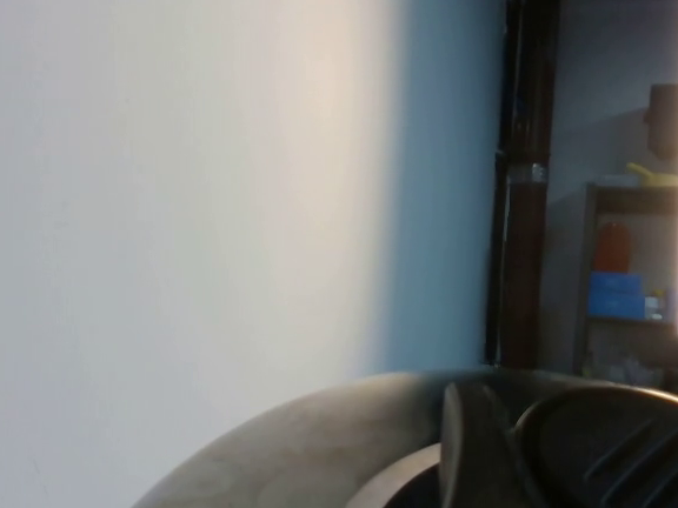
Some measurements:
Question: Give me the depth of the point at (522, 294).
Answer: Around 1785 millimeters.

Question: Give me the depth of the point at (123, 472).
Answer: Around 626 millimeters.

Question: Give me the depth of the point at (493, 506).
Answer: Around 77 millimeters.

